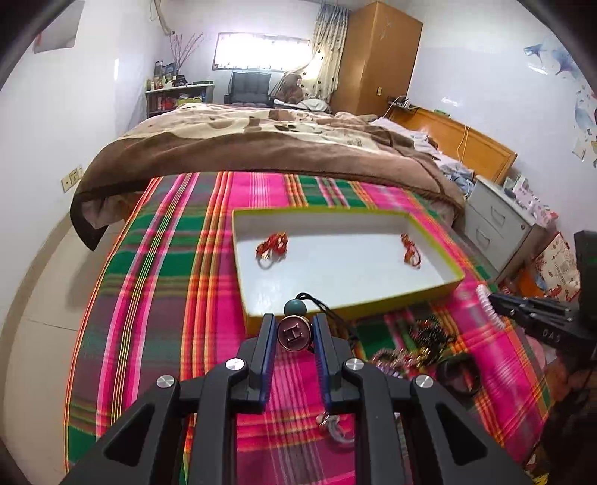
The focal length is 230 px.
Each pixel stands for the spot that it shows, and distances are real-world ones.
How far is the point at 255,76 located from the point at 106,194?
244.1 centimetres

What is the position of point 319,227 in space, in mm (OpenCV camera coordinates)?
(33, -46, 312)

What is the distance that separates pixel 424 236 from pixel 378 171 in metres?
0.588

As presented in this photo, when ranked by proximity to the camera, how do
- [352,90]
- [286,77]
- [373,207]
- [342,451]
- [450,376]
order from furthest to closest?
1. [286,77]
2. [352,90]
3. [373,207]
4. [450,376]
5. [342,451]

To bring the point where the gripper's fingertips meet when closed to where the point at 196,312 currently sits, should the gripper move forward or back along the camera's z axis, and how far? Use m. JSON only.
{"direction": "forward", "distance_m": 0.062}

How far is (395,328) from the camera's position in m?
0.216

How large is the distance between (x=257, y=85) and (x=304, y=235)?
8.962 feet

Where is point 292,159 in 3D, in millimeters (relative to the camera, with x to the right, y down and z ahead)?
(-11, -341, 720)

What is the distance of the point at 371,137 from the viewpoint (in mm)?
1196

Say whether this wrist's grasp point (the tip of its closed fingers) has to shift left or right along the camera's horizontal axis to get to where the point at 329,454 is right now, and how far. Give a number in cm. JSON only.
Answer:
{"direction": "right", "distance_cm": 2.5}

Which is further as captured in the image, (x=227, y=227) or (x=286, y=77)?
(x=286, y=77)

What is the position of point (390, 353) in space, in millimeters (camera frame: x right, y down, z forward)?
(88, 86, 189)

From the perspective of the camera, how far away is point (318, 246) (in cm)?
28.7

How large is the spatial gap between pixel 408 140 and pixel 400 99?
0.930m

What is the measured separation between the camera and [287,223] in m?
0.294

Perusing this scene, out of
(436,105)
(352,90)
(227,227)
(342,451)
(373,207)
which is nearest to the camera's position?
(342,451)

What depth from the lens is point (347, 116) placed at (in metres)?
1.433

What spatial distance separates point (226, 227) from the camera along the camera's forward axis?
29.0cm

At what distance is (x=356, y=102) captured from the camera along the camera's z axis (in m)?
1.843

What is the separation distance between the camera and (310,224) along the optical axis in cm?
30.6

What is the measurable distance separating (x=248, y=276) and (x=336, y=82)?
2962 mm

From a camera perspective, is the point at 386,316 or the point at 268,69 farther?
the point at 268,69

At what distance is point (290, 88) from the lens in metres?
2.133

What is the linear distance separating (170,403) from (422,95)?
2.574 meters

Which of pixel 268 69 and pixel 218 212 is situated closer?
pixel 218 212

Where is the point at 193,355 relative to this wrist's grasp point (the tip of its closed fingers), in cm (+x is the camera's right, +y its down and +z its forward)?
(-8.3, 4.2, 3.2)

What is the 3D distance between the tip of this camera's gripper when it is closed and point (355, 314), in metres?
0.096
